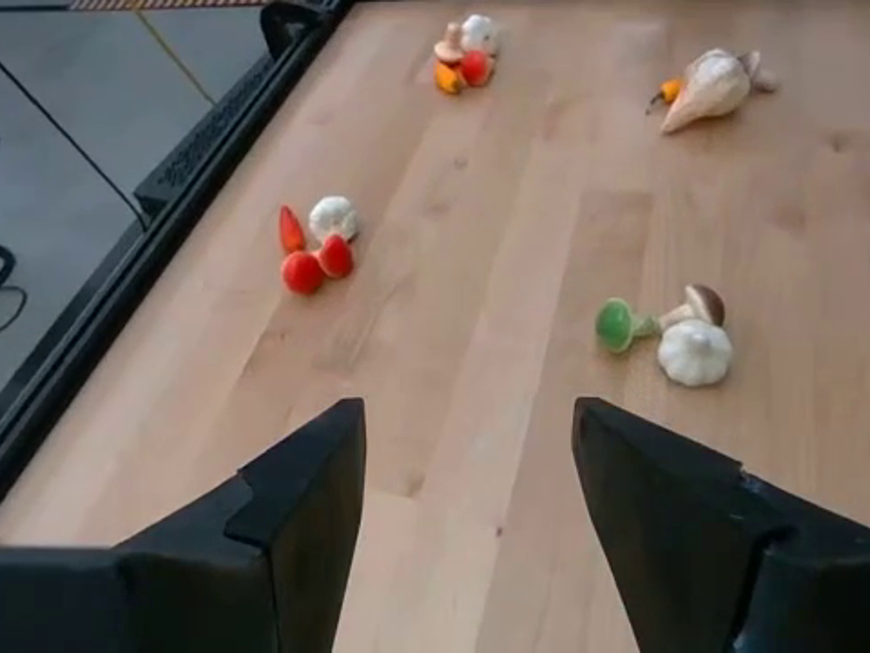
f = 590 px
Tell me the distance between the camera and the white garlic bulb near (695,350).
30.8cm.

